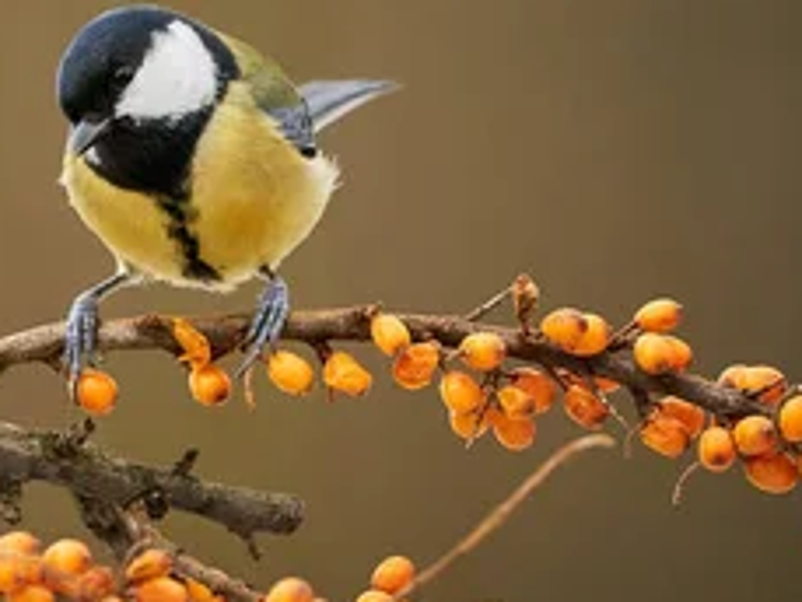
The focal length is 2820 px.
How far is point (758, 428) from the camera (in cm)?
44.9
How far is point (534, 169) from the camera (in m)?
0.76
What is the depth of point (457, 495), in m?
0.76
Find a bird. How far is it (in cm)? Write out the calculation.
Location: (190, 162)
Opposite edges: (166, 8), (246, 369)
Size in pixels = sqrt((246 - 166)**2 + (369 - 8)**2) = 370 px
Physical size ~ 7.7 cm
Depth = focal length * physical size / size in pixels = 2820 * 7.7 / 370 = 58.7 cm
